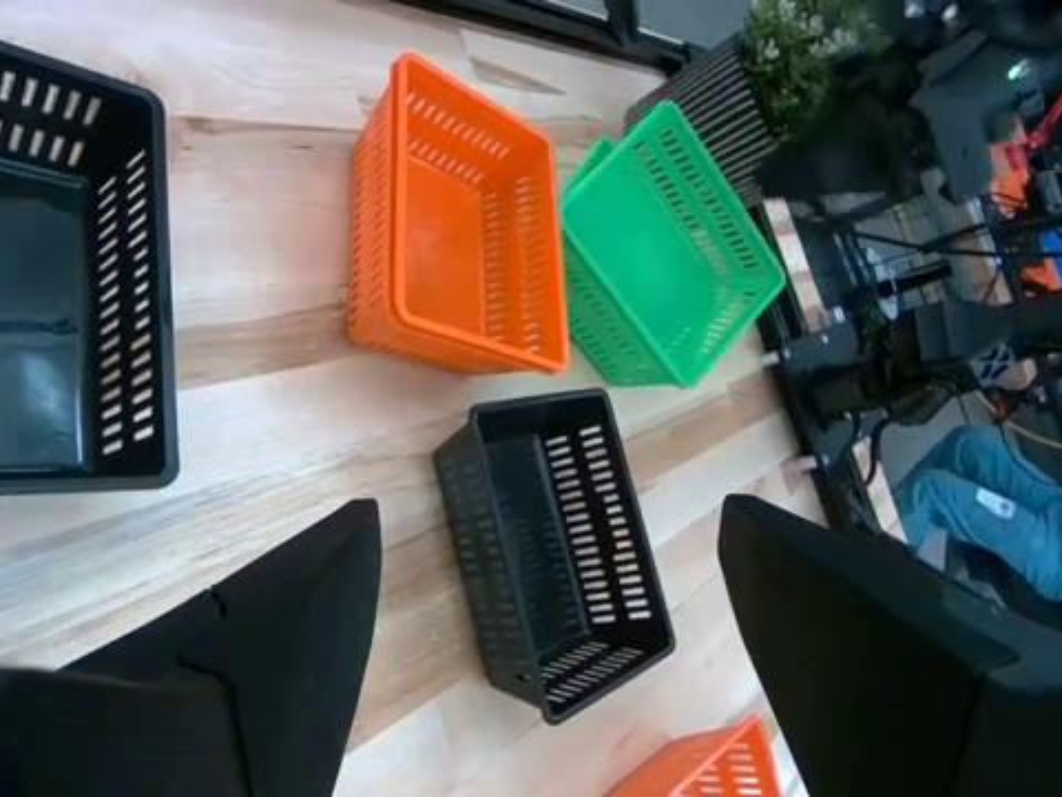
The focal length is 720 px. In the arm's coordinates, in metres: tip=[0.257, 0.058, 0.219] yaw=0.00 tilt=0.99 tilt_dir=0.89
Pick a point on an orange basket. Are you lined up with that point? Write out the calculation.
Orange basket: at (456, 233)
Where the gripper would land, going straight down: (85, 614)
Gap right in the image ≈ 0.172 m
Gap up in the image ≈ 0.240 m
Image right, in the arm's axes = (cos(yaw), sin(yaw)) = (cos(0.00), sin(0.00)) = (1.000, 0.000)
Image up, in the arm's axes = (-sin(yaw), cos(yaw)) = (0.000, 1.000)
Move = gap right × image right + gap up × image up = 0.172 × (1.000, 0.000) + 0.240 × (0.000, 1.000) = (0.172, 0.240) m
Goal = tip + move = (0.257, 0.058) + (0.172, 0.240) = (0.429, 0.298) m
Distance to move = √(0.172² + 0.240²) = 0.295 m
Lined up (within 0.02 m)? 0.295 ≥ 0.02, so no
